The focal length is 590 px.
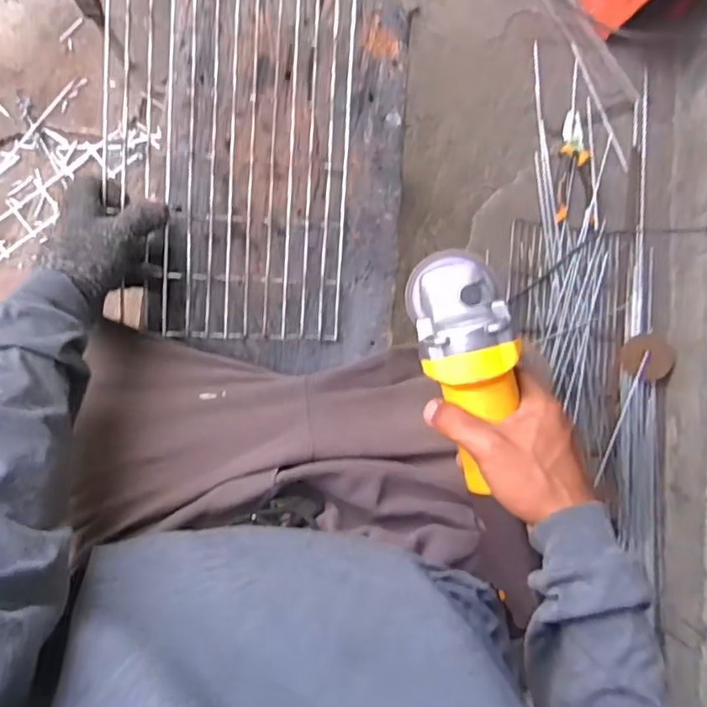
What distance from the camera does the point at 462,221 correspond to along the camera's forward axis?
1019 millimetres

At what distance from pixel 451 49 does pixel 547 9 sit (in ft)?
0.63

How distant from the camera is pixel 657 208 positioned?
1.08 meters

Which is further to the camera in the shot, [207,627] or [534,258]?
[534,258]

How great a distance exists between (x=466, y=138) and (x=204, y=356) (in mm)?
700

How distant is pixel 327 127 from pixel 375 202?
0.09 metres

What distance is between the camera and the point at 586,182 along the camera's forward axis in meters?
1.03

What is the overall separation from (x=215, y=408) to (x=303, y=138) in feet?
0.87

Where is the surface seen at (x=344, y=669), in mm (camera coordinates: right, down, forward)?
(-6, 160, 319)

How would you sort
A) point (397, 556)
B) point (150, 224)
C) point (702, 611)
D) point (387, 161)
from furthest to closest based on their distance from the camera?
point (702, 611)
point (387, 161)
point (150, 224)
point (397, 556)

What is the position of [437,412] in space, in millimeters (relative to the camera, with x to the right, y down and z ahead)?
(62, 42, 454)

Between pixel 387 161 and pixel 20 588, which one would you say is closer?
pixel 20 588

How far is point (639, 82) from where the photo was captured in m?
1.06

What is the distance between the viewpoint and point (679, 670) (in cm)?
97.8

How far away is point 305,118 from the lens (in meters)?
0.54

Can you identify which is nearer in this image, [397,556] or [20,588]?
[20,588]

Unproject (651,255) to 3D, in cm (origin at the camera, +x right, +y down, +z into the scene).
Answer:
(52.0, -17.7, 104.8)

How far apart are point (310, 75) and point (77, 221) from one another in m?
0.26

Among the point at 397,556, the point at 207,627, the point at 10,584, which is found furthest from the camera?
the point at 397,556

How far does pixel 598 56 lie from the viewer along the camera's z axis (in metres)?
1.04

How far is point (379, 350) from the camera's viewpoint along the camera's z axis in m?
0.58

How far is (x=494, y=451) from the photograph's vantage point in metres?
0.42

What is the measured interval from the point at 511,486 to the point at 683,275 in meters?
0.78
